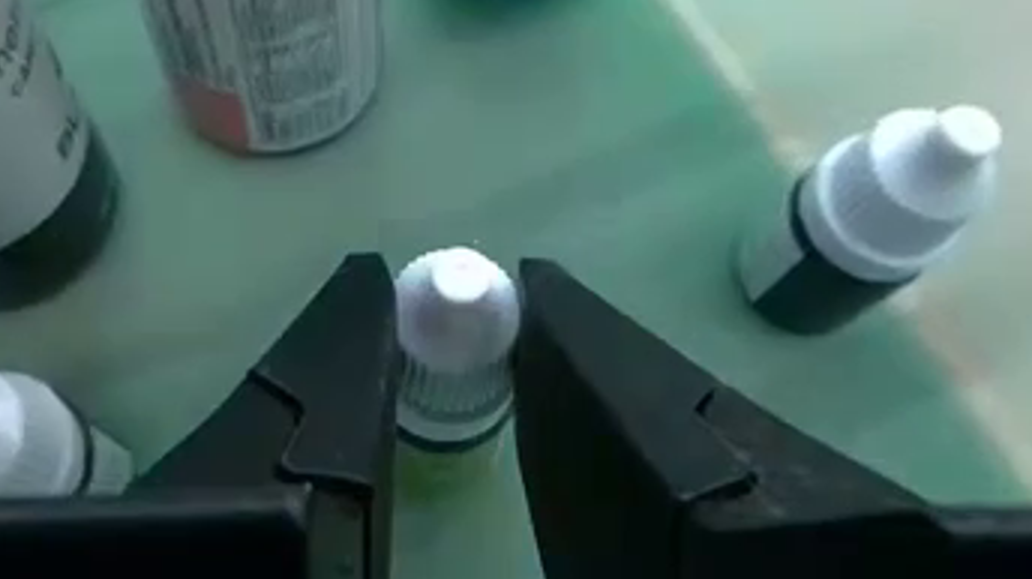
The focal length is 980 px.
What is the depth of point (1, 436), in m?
0.099
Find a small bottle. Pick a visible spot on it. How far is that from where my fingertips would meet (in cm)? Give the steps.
Where the fingertips would meet: at (475, 316), depth ≈ 11.0 cm
Small bottle: at (868, 208), depth ≈ 11.5 cm
Forward = object depth − fingertip depth = 11.5 − 11.0 = 0.5 cm
Right of the fingertips ≈ 4.7 cm
Down from the fingertips ≈ -1.2 cm
Straight-line distance = √(forward² + right² + down²) = √(0.5² + 4.7² + (-1.2)²) = 4.9 cm
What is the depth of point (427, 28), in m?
0.170
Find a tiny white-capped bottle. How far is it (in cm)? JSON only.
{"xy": [451, 343], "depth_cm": 9.5}
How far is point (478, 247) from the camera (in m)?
0.152
